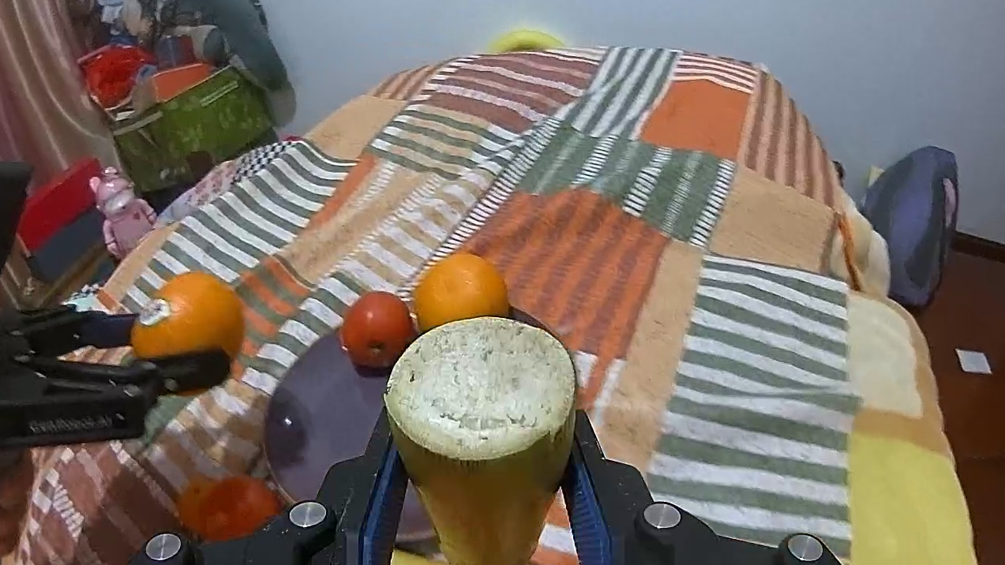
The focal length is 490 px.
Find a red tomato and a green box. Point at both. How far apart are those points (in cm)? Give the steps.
Red tomato: pixel (376, 328), depth ~ 30.5 cm
Green box: pixel (219, 115), depth ~ 136.0 cm
Gap in the image plane ~ 102.1 cm
Depth gap = 136.0 - 30.5 = 105.5 cm
Distance = sqrt(gap in the image plane**2 + depth gap**2) = sqrt(102.1**2 + 105.5**2) = 146.8 cm
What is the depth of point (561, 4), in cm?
112.8
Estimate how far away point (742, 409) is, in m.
0.245
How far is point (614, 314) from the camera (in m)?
0.324
